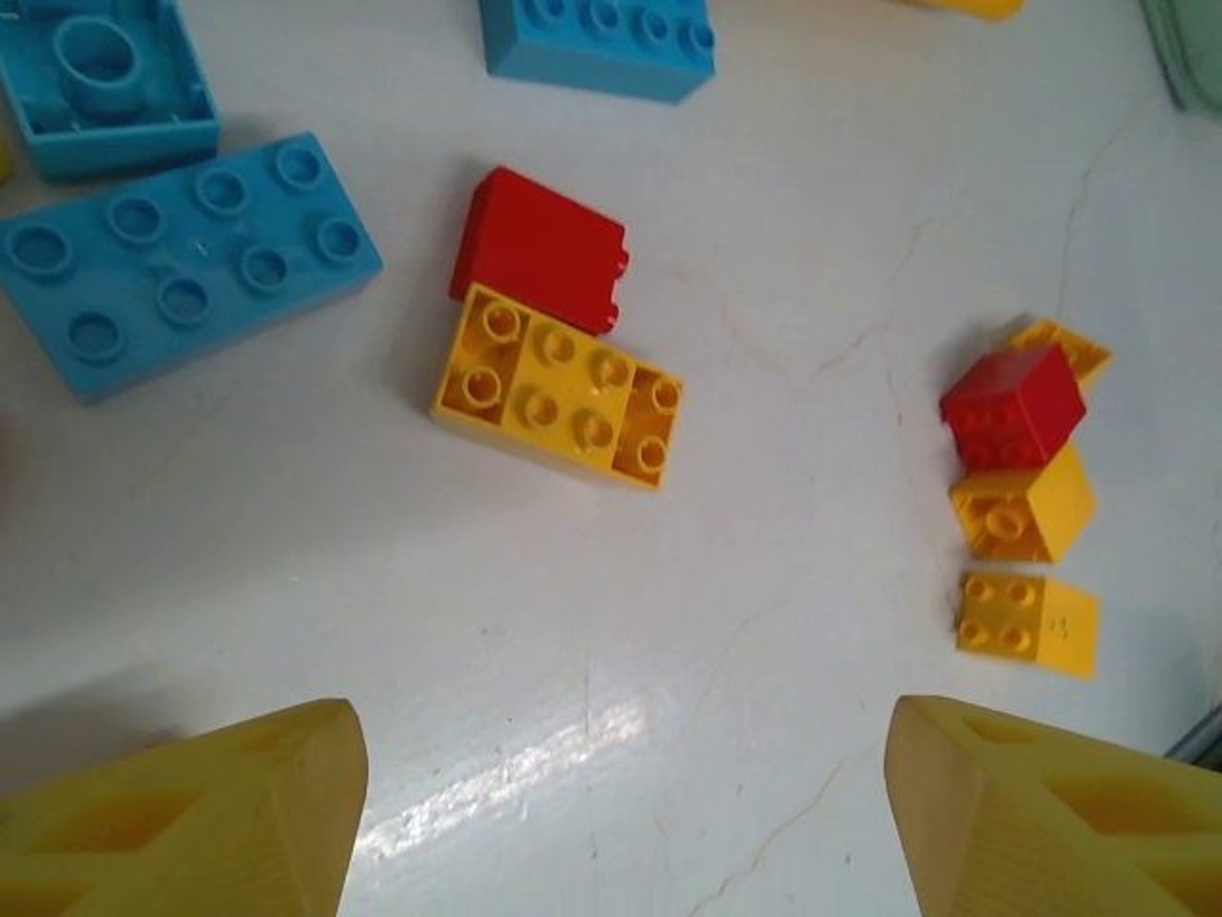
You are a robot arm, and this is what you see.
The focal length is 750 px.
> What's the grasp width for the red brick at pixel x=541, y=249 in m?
About 0.042 meters, judging by the image.
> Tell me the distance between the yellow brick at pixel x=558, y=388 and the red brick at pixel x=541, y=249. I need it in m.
About 0.036 meters, straight-line.
